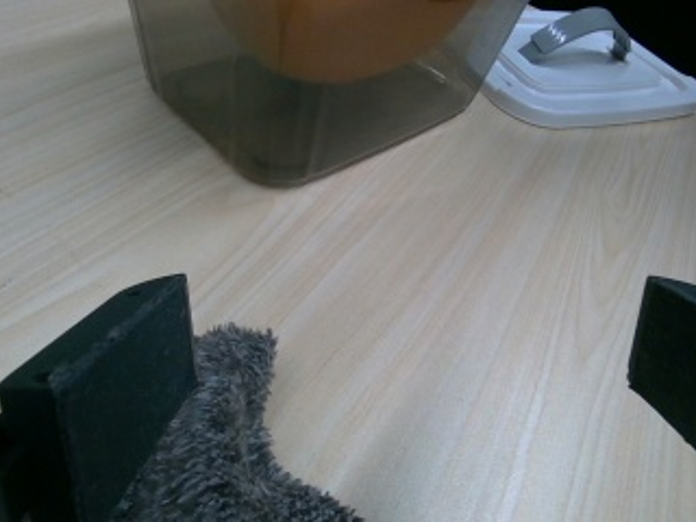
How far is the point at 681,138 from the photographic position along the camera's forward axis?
1.246ft

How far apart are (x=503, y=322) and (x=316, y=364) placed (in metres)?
0.091

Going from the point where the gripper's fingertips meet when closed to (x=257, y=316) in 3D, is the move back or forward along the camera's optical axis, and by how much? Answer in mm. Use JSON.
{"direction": "forward", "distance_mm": 82}

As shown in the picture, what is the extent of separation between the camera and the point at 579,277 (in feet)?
0.810

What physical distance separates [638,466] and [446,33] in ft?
0.714

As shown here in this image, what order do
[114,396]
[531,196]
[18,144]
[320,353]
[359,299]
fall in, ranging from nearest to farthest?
1. [114,396]
2. [320,353]
3. [359,299]
4. [18,144]
5. [531,196]

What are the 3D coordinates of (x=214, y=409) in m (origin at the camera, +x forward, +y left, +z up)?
(0.121, 0.034, -0.038)

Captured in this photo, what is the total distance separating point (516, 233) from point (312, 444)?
6.41 inches

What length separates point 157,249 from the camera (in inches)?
8.19

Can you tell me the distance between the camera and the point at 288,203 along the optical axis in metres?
0.241

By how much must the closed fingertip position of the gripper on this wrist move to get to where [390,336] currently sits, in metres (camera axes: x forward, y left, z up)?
(0.088, -0.003, -0.024)

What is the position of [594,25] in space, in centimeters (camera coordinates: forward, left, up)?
(37.0, -20.0, 19.1)

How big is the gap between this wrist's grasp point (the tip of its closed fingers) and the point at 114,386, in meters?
0.066

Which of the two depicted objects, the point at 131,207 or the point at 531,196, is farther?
the point at 531,196

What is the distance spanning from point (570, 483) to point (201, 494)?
0.448ft

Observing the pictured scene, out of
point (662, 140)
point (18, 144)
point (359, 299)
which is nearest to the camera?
point (359, 299)

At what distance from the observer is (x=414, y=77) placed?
250 mm

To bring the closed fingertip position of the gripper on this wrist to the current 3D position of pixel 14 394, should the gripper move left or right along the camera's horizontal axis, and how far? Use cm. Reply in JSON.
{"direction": "left", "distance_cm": 5.5}

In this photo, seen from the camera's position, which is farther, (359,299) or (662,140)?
(662,140)

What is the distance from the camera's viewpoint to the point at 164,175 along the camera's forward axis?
238 mm

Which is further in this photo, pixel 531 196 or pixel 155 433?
pixel 531 196

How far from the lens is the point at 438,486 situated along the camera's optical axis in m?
0.164

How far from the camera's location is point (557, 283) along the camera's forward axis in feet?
0.788

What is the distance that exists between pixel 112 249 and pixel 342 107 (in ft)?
0.395

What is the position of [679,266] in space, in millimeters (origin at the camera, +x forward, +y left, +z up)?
(269, -196, -3)

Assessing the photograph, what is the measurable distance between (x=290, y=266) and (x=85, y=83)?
0.170 m

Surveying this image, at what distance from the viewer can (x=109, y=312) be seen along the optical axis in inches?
3.03
